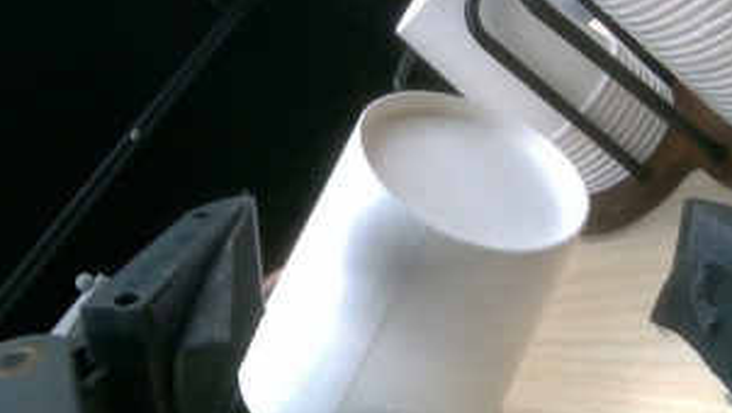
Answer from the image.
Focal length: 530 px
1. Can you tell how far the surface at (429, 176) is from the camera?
11.1 cm
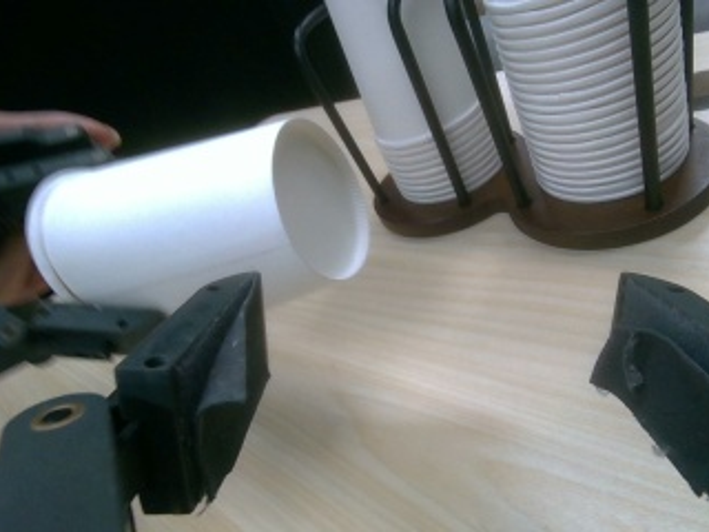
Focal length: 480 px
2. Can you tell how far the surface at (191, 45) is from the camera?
127.4 cm
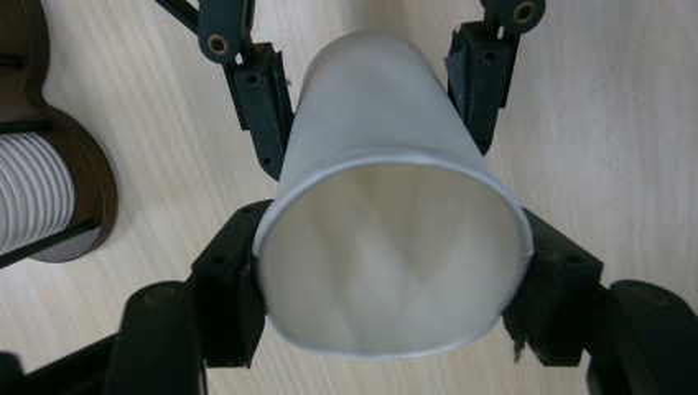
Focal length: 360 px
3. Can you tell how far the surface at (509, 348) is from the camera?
21.6 cm
